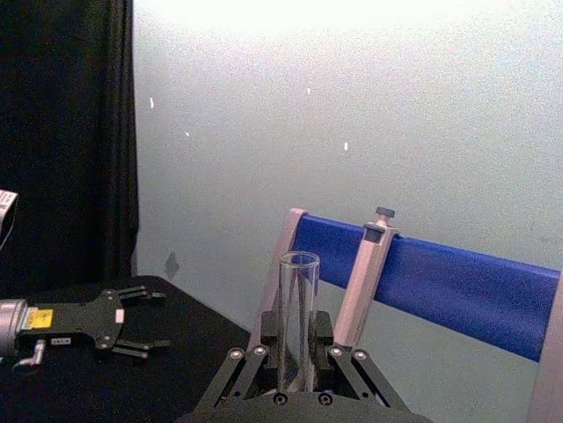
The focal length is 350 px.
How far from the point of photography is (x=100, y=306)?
0.400 m

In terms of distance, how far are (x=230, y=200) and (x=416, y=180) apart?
14.85 inches

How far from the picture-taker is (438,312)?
0.978 ft

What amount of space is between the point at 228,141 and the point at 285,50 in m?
0.207

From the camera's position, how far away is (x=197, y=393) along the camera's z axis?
0.477 meters

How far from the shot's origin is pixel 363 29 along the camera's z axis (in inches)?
18.60

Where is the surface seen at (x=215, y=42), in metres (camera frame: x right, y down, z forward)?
(-0.132, -0.347, 0.707)

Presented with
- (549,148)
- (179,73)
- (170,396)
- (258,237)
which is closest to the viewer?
(549,148)

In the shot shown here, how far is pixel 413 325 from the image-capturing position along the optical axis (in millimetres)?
444

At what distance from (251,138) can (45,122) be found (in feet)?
1.857

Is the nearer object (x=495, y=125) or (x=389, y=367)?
(x=495, y=125)

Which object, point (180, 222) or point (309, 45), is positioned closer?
point (309, 45)

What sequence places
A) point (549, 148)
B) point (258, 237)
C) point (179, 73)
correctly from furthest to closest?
point (179, 73)
point (258, 237)
point (549, 148)

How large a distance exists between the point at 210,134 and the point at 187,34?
0.804 feet

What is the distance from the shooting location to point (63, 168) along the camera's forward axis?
0.886 m

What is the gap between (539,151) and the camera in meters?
0.345

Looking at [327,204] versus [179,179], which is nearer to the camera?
[327,204]

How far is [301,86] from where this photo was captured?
1.821 ft

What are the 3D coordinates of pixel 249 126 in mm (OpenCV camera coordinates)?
(-56, -159, 647)

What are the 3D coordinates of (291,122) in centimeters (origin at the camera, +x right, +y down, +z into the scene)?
(2.0, -14.7, 57.4)

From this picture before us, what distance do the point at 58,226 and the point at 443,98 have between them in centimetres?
93.0

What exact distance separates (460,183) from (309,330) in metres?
0.332

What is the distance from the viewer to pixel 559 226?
0.338 meters
